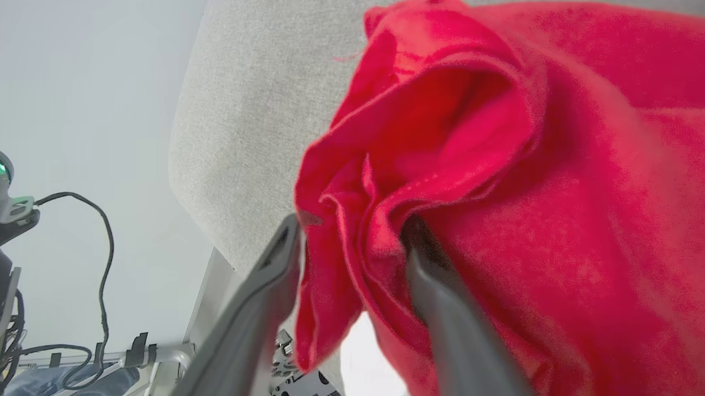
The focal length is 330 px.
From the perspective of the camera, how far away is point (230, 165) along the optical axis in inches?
11.93

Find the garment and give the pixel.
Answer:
[624, 201]

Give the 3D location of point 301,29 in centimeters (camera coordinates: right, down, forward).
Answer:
(-3.8, -12.5, 24.4)

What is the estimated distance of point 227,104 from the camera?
32.3 cm

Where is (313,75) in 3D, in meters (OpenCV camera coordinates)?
(-0.027, -0.084, 0.226)

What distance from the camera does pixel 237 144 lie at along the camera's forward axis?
29.6cm

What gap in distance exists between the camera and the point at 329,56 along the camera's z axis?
0.216m

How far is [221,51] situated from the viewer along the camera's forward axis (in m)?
0.363

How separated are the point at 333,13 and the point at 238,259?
20.5cm

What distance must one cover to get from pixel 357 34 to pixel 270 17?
0.127 m

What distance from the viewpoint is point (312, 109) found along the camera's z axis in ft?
0.724

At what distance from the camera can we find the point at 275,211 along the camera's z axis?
243 millimetres

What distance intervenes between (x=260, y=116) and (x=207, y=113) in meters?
0.130

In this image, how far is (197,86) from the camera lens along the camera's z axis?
405mm

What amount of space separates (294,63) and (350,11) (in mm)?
58
